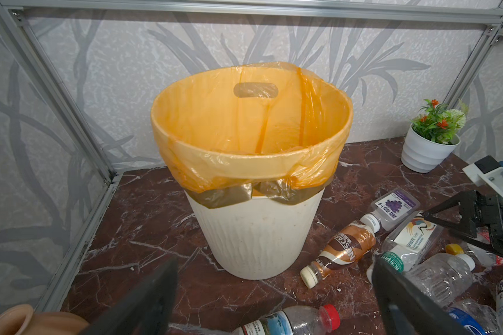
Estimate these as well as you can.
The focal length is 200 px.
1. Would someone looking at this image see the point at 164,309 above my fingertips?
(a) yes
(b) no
(b)
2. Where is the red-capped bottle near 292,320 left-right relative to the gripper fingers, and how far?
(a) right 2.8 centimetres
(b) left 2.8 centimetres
(a)
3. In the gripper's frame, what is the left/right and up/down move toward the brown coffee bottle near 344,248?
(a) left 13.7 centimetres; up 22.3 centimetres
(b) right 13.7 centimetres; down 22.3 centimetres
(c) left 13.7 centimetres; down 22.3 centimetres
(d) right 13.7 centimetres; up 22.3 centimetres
(b)
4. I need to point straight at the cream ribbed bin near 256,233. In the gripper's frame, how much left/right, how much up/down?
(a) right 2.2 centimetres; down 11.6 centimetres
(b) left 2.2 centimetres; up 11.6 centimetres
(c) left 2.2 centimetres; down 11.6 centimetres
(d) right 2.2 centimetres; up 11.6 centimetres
(c)
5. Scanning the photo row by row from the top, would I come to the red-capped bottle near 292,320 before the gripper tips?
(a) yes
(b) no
(b)
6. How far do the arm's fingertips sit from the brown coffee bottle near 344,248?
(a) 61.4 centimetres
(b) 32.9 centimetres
(b)
